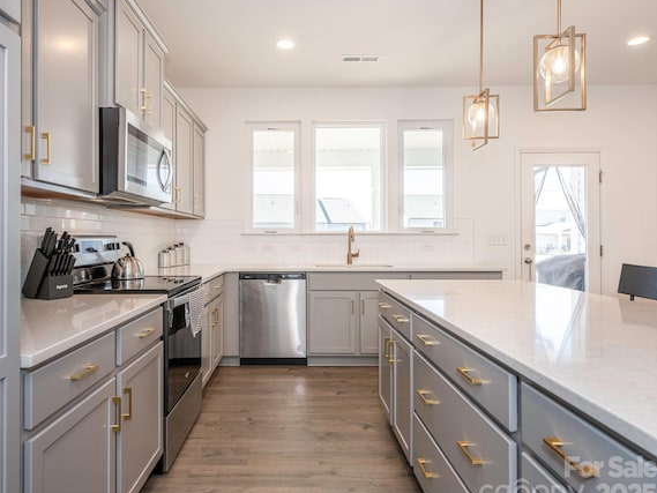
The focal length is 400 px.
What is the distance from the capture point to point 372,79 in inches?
160

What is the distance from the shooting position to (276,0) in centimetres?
269

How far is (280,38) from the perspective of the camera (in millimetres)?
3204

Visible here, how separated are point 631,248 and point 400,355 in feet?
12.2

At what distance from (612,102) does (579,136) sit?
19.5 inches

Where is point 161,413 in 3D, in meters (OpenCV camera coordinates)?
(-0.79, 0.79, 1.87)

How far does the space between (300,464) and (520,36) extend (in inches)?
137

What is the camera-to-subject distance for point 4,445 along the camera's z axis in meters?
0.88

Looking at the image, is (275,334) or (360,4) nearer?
(360,4)

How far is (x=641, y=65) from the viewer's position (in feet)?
12.8

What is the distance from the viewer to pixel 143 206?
2.57 metres

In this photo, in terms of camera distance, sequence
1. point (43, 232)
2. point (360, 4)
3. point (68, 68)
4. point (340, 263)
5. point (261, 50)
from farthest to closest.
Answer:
1. point (340, 263)
2. point (261, 50)
3. point (360, 4)
4. point (43, 232)
5. point (68, 68)

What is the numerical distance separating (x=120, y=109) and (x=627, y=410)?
7.11 feet

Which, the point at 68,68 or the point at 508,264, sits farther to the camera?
the point at 508,264

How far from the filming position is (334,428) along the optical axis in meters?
2.45

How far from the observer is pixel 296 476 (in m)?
1.96

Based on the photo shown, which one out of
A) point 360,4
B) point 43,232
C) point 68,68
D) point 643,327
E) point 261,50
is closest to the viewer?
point 643,327

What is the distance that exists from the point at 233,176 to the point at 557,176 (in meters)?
3.46

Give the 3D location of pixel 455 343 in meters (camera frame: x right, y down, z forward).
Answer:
(0.41, 0.31, 1.32)

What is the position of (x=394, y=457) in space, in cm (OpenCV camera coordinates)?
(34, 111, 214)

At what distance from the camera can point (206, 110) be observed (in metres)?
4.26

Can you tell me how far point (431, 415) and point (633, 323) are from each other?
0.74 metres

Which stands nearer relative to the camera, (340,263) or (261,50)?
(261,50)
